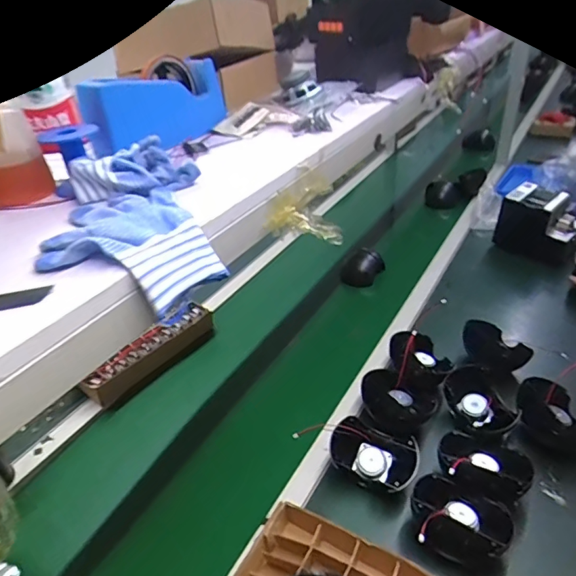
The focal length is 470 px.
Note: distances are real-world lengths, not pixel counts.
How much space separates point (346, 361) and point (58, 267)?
0.882 m

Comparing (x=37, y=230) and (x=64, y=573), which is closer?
(x=37, y=230)

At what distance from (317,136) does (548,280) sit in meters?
0.845

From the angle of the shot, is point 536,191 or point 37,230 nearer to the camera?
point 37,230

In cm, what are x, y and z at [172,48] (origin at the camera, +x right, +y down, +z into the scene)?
(-17.2, -35.6, 70.0)

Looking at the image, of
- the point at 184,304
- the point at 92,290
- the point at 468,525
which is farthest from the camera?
the point at 184,304

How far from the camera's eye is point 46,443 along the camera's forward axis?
33.90 inches

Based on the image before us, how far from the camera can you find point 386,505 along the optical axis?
2.315 ft

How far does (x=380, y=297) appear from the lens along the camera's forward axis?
1293 mm

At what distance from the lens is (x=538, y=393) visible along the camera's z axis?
0.780 metres

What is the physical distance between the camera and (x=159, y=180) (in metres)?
0.495

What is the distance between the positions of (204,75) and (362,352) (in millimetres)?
760

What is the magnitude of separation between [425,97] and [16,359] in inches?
33.42

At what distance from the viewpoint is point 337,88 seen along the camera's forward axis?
30.54 inches

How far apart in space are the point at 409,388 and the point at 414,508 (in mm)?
237

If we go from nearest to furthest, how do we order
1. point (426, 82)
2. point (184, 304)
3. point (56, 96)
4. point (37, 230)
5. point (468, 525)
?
1. point (37, 230)
2. point (56, 96)
3. point (468, 525)
4. point (426, 82)
5. point (184, 304)

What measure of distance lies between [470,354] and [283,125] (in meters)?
0.597

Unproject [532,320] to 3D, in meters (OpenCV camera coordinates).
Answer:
(0.559, 0.074, 1.074)

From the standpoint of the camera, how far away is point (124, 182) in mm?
476

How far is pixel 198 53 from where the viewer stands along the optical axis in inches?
26.95

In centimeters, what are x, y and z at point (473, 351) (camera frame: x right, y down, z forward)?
(36.8, 12.5, 93.0)

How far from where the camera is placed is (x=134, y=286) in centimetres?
36.4

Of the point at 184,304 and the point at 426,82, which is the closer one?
the point at 426,82
